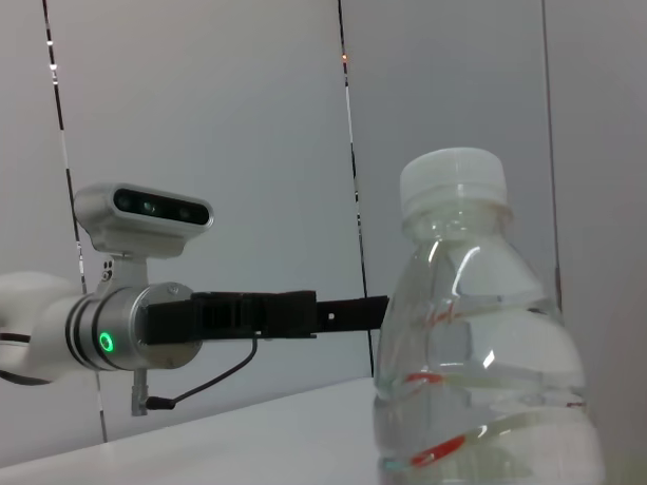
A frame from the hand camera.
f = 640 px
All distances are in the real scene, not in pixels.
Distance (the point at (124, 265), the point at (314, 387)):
58.4 cm
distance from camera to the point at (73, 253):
83.4 cm
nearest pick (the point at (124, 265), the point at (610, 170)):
the point at (124, 265)
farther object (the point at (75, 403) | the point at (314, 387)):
the point at (314, 387)
